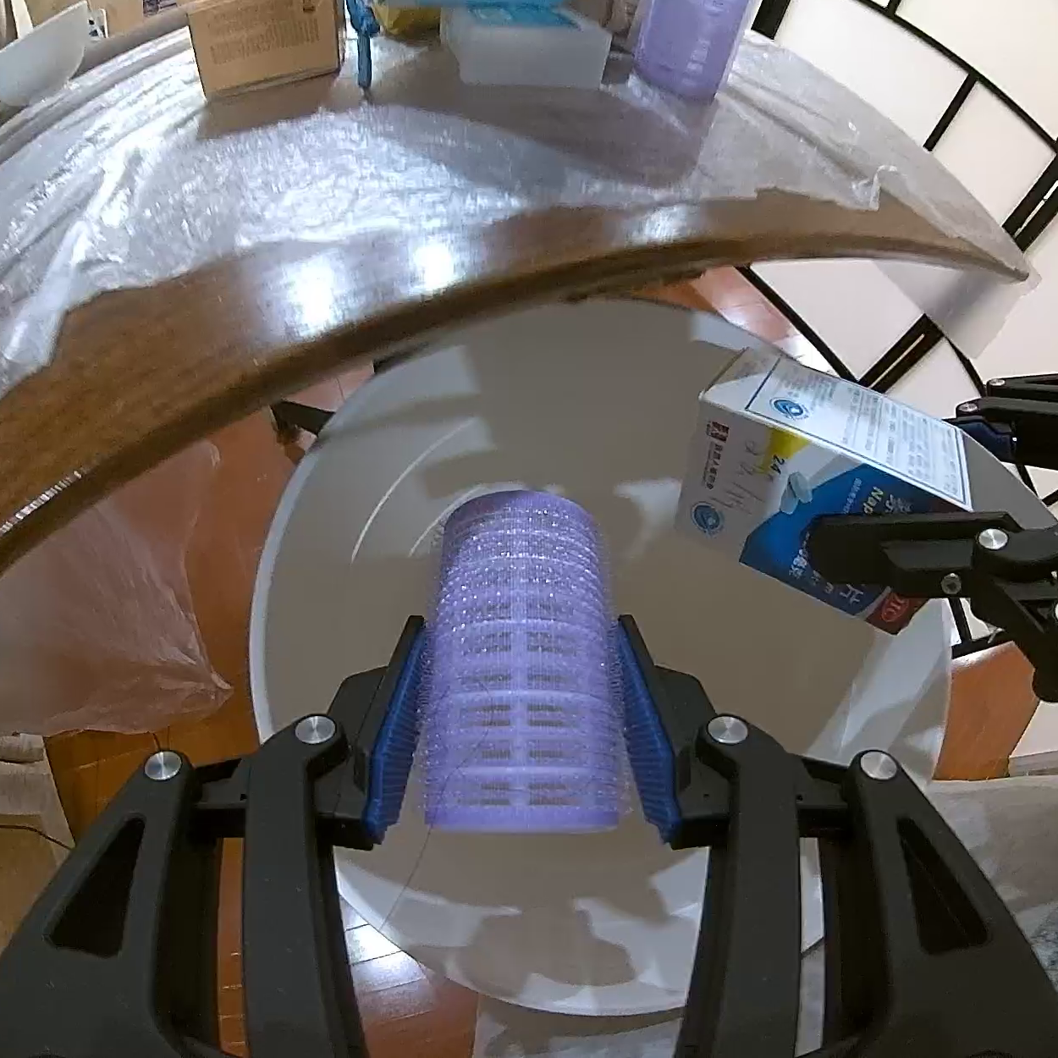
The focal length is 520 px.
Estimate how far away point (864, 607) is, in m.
0.12
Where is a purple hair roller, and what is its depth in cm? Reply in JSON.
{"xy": [522, 658], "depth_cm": 8.7}
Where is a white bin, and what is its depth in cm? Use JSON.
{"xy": [319, 567], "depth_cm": 14.9}
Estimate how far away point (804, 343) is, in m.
1.10
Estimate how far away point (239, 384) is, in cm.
7.8
